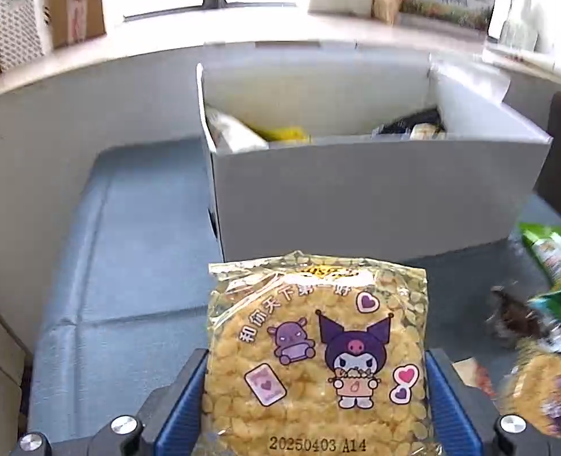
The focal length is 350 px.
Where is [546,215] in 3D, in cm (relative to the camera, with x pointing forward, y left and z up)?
(35.4, -33.6, 2.5)

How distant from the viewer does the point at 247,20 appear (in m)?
0.587

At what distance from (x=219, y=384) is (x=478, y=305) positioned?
0.781 ft

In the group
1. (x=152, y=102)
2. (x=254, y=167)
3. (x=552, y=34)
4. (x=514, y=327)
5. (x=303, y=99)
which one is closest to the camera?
(x=254, y=167)

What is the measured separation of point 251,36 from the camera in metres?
0.432

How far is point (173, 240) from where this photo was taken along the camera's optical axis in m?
0.309

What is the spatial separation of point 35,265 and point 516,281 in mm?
732

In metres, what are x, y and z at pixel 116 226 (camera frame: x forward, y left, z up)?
(0.325, 0.164, 0.005)

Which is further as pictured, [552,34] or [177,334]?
[552,34]

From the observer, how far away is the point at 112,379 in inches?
8.04

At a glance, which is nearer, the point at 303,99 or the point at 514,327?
the point at 514,327

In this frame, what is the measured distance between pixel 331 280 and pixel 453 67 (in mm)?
417

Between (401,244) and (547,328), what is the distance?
0.483ft

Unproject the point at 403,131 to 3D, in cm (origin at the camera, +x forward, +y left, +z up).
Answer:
(34.9, -12.8, 10.5)

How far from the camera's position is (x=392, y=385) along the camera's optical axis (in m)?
0.097

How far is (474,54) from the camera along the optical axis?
0.522 m

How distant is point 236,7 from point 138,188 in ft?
2.389

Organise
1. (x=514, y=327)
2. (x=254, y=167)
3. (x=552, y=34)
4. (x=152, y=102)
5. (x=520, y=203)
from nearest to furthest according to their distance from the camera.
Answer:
(x=254, y=167)
(x=514, y=327)
(x=520, y=203)
(x=152, y=102)
(x=552, y=34)

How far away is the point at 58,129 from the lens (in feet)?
1.361

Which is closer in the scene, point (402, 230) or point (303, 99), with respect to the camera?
point (402, 230)

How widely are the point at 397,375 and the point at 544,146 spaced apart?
26.9 cm

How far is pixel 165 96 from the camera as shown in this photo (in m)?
0.435

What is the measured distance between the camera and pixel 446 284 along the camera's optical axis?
270 mm
